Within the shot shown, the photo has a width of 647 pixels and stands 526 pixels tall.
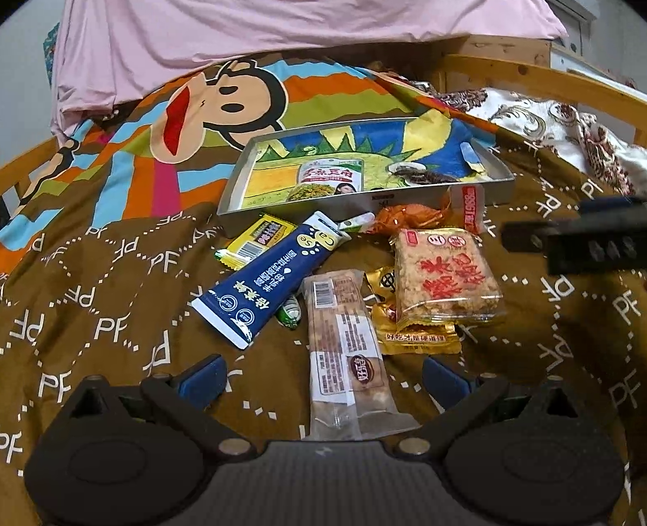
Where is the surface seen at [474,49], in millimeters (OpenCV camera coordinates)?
(385, -561, 583)

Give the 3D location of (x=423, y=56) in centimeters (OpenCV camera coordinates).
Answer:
(30.0, -63.8, 74.8)

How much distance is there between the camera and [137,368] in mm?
169

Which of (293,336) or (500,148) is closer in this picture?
(293,336)

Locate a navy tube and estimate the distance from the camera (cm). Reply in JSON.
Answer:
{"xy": [269, 282], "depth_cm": 21.6}

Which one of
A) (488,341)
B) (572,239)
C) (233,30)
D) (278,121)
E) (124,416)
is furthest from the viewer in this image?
(233,30)

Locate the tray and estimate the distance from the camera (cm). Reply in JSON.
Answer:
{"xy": [500, 182], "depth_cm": 29.9}

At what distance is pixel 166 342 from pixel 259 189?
0.927ft

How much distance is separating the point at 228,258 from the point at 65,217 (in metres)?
0.264

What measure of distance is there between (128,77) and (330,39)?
0.573m

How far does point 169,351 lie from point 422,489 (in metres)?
0.176

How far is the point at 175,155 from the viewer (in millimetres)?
464

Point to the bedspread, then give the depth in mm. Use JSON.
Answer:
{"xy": [95, 311], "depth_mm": 210}

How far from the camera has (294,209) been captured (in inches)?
12.58

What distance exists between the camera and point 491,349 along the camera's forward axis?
17.3cm

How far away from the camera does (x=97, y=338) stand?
0.600 feet

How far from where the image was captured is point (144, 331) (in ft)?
0.625

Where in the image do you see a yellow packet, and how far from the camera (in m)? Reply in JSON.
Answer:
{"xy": [256, 240], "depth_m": 0.262}

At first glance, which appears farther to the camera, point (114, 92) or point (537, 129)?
point (114, 92)

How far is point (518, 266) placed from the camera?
0.727 ft

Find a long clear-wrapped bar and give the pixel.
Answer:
(343, 348)

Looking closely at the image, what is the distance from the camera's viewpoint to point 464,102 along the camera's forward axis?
1.798ft
